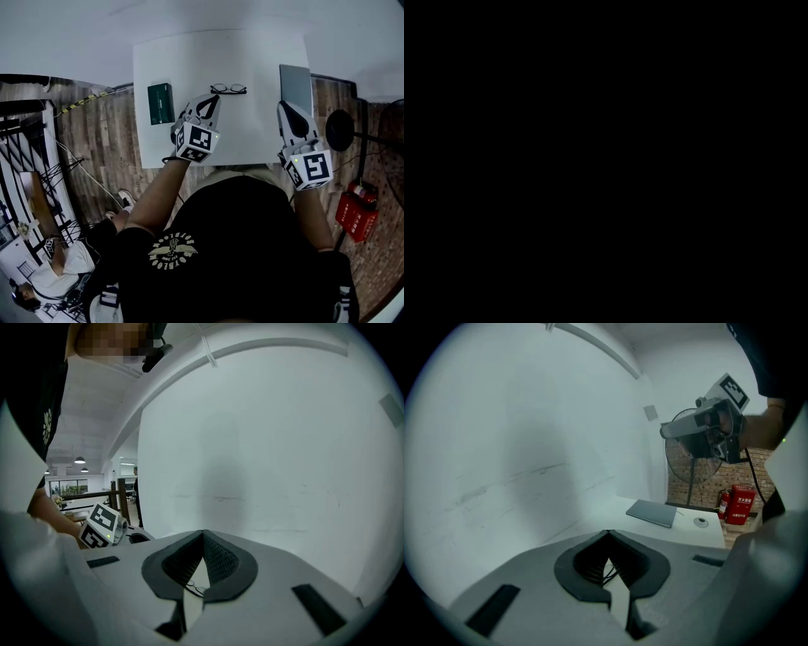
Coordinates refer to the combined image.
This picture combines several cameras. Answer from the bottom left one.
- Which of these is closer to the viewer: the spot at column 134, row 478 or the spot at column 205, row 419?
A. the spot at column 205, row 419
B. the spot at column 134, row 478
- A
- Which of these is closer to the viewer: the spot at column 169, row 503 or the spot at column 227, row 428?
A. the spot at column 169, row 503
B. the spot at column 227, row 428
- B
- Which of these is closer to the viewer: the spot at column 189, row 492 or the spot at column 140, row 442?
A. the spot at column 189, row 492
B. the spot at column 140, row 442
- A
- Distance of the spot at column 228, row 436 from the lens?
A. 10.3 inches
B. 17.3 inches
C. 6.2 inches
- B
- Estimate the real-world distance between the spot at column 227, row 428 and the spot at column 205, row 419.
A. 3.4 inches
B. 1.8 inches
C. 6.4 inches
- C
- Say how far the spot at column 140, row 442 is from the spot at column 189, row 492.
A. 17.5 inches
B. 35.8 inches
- B
